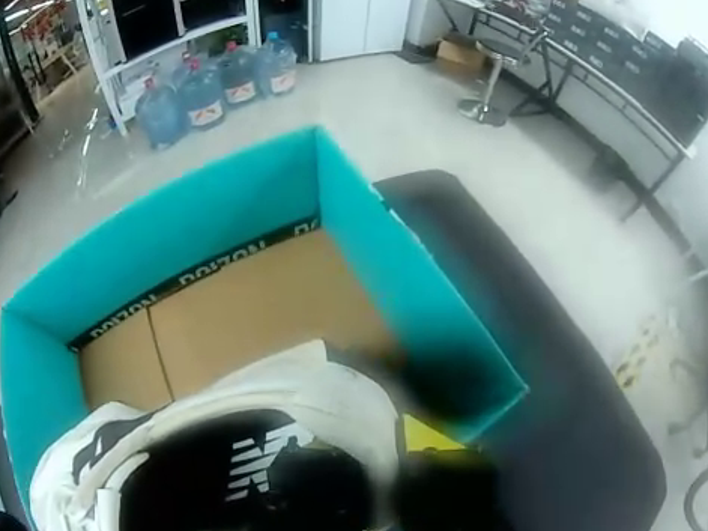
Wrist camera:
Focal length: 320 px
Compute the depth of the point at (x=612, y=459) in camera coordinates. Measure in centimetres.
I'd estimate 24.7 centimetres.

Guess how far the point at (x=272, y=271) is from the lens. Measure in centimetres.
37.0 centimetres, roughly.

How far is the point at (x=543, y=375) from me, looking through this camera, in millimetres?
It's about 313 millimetres away.

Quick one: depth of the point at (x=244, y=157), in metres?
The point at (x=244, y=157) sits about 0.271 metres away.

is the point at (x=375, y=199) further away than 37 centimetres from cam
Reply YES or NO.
NO

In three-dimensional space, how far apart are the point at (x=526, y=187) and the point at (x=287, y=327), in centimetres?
Approximately 176.3 centimetres.

